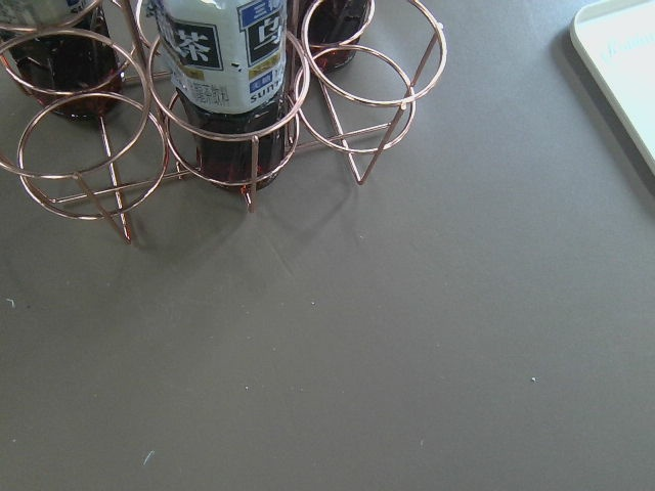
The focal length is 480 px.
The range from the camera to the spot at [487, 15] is 45.3cm.
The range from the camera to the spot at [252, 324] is 33.8cm.
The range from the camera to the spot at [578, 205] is 41.1cm.
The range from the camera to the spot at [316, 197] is 37.3cm.
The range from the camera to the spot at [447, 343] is 35.8cm.
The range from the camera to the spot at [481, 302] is 37.2cm.
